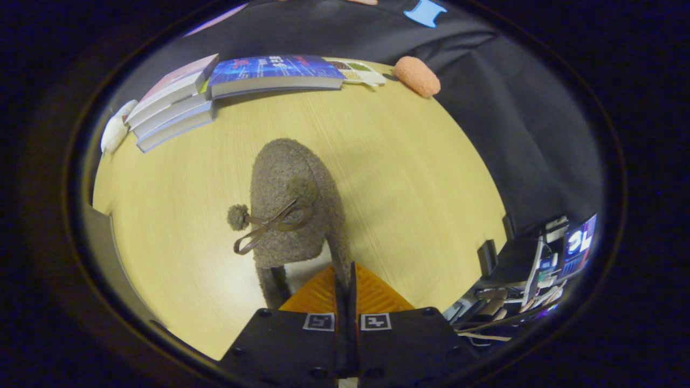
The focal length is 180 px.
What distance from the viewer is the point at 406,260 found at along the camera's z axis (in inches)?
8.40

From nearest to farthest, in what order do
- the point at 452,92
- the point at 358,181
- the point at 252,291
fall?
the point at 252,291 < the point at 358,181 < the point at 452,92

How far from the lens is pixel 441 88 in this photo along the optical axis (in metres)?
0.704

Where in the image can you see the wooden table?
[420,178]

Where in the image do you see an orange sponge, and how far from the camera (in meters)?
(416, 75), 0.347 meters

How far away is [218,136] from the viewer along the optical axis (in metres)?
0.195

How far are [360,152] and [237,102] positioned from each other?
0.255 metres

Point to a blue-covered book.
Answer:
[275, 73]

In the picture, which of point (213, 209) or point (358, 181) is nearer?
point (213, 209)

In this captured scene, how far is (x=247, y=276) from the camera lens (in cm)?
15.3

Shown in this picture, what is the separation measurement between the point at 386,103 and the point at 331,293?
407 millimetres

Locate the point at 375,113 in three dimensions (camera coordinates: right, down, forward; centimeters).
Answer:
(5.3, -19.7, 30.7)

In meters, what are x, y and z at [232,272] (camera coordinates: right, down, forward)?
(-0.129, 0.090, 0.149)

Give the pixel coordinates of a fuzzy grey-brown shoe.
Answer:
(294, 205)

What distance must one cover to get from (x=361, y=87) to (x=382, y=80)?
0.092 meters

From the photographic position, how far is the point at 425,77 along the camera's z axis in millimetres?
342

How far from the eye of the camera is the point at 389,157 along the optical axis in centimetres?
27.2

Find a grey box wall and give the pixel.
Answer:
(102, 242)

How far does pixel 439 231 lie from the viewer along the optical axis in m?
0.247

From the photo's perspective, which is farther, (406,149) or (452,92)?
(452,92)

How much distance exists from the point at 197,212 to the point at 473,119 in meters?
1.097

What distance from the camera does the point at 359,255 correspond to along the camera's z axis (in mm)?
200
